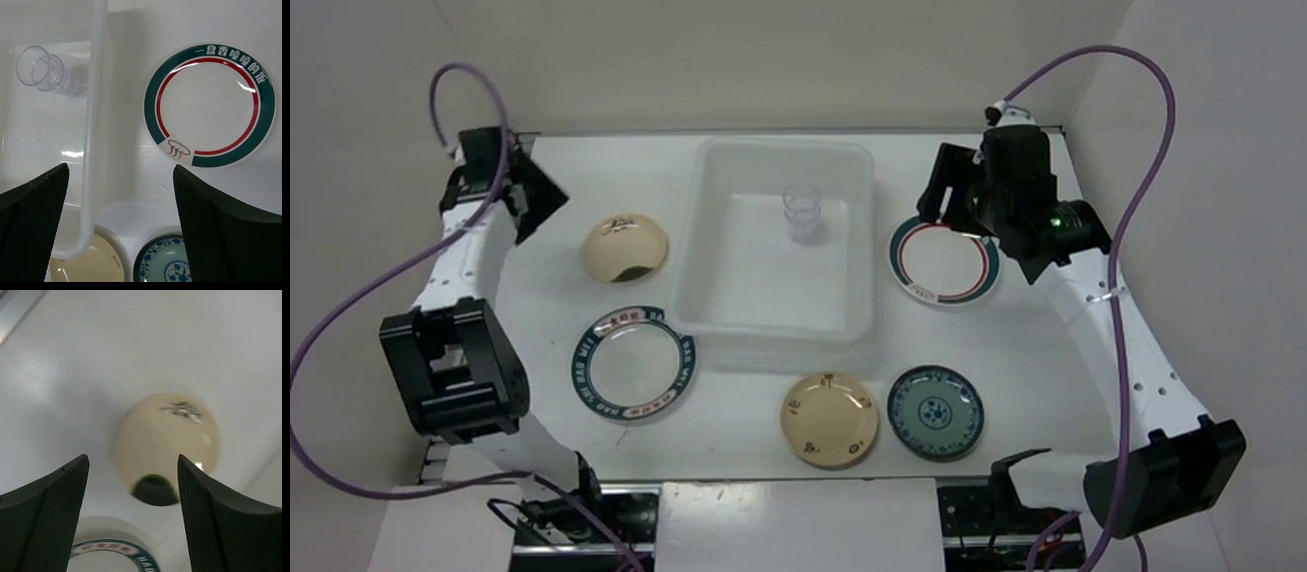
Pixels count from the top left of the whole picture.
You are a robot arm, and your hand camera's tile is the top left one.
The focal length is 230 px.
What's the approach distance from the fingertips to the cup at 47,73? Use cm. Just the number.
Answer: 22.8
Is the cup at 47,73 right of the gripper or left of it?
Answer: left
